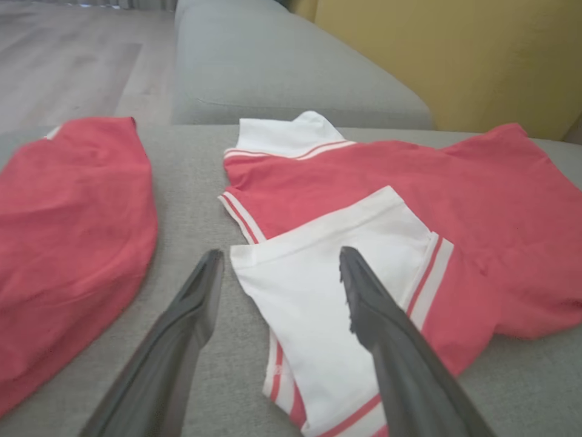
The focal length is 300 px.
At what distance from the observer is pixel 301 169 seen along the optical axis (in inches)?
10.78

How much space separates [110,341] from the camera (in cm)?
15.3

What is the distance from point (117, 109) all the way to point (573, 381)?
144.6 centimetres

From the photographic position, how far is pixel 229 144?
334 mm

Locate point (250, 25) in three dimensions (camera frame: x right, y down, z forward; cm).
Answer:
(-12.4, -59.1, 92.0)

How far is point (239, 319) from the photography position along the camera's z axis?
0.569ft

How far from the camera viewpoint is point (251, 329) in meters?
0.170

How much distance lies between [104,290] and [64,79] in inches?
65.62

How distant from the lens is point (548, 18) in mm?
524

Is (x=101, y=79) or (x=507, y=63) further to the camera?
(x=101, y=79)

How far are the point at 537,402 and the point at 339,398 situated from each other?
132mm

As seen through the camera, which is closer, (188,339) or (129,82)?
(188,339)

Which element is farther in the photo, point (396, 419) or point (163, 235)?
point (163, 235)

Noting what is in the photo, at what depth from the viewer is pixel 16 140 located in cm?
30.7

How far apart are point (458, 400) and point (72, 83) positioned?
1745mm

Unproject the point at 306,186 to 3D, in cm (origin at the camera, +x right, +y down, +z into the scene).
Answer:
(1.4, -2.8, 26.5)

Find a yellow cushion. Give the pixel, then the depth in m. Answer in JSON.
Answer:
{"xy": [467, 54], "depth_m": 0.646}

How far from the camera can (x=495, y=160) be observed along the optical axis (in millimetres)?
365
